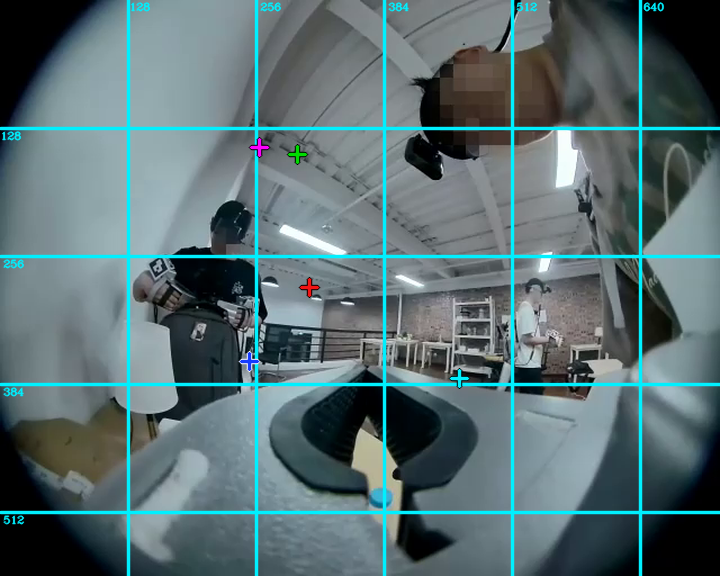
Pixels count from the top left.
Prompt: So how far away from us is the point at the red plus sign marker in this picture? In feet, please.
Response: about 15.8ft

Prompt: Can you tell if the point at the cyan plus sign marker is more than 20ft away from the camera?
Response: no

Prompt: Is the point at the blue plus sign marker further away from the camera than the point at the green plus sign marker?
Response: yes

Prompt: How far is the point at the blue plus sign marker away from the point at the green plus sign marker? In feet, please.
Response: about 12.3ft

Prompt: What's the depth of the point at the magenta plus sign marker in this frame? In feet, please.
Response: about 4.5ft

